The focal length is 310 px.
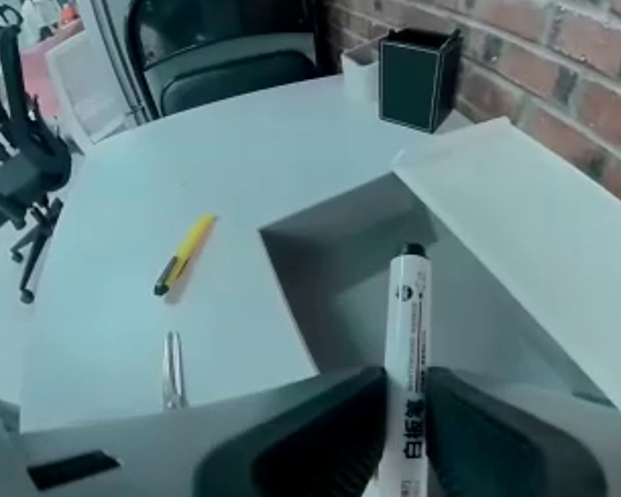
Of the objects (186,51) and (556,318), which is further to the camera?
(186,51)

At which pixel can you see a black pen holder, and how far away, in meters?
[416, 82], 0.339 meters

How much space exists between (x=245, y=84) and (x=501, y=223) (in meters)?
0.720

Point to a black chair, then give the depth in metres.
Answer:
(224,35), 0.633 metres

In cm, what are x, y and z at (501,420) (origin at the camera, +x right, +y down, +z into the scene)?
(4.4, 4.5, 6.2)

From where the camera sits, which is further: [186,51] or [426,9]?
[186,51]

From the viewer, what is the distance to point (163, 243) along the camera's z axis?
33.1 centimetres

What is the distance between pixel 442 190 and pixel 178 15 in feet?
2.350

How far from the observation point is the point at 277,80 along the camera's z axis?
2.373 ft

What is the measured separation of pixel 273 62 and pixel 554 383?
0.823 m

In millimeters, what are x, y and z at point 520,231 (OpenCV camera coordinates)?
(137, -10, 171)

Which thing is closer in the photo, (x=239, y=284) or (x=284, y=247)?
(x=284, y=247)

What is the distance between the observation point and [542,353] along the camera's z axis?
0.167 m

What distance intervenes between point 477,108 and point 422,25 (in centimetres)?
19.0

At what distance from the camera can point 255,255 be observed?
298 mm

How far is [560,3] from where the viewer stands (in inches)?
7.17

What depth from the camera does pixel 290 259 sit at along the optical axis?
0.259 m

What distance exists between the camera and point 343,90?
497 mm

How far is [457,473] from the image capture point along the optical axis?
0.266ft
